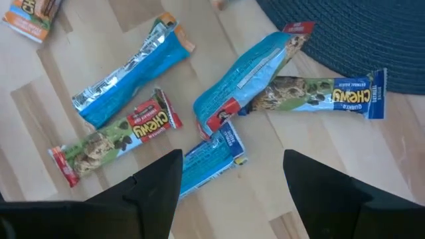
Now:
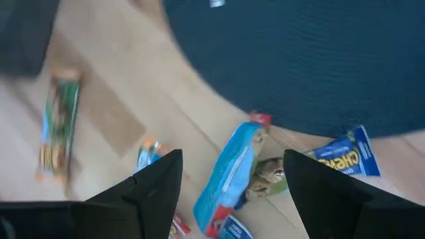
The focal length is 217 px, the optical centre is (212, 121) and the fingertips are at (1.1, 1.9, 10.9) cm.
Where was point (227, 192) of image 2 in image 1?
[242, 88]
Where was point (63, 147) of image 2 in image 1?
out of view
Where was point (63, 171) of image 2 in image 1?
[45, 22]
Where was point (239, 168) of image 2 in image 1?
[264, 66]
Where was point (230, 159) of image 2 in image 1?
[257, 56]
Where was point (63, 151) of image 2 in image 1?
out of view
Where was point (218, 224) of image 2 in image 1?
[223, 117]
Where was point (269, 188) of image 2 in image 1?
[280, 102]
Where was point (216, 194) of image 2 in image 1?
[228, 89]
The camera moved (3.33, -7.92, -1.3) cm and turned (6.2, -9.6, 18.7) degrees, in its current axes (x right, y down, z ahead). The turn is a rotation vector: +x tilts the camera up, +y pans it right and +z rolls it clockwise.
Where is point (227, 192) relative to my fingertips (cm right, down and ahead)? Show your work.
Same point in image 1: (242, 88)
Lens distortion: small
With the camera's turn undone = (242, 88) rotated by (-6.2, 9.6, -18.7) degrees = (270, 97)
Shift in y = 97 - 192 = -95 px
Pixels from centre = 97 - 121 = -24 px
Depth = (focal length · move down - pixels from centre · move ahead) / shift = (217 · (-7.92) - (-24) · (-1.3)) / (-95) = (-1718.64 - 31.2) / (-95) = -1749.84 / (-95) = 18.4 cm
Right of the camera = (x - centre x) · depth / focal length = (227 - 212) · 18.4 / 217 = 1.3 cm
Down from the camera = (y - centre y) · depth / focal length = (192 - 121) · 18.4 / 217 = 6.0 cm
From the fingertips = (right, down, depth) - fingertips = (1.3, 6.0, 18.4) - (1.1, 1.9, 10.9) = (0.2, 4.1, 7.5) cm
Between the fingers? no
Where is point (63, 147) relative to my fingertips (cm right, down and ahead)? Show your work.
Same point in image 1: out of view, so can't triangulate
Depth ≈ 24.8 cm
Right of the camera ≈ -17.3 cm
Down from the camera ≈ 3.0 cm
From the fingertips = (right, down, depth) - fingertips = (-17.3, 3.0, 24.8) - (1.1, 1.9, 10.9) = (-18.4, 1.1, 13.9) cm
Between the fingers? no
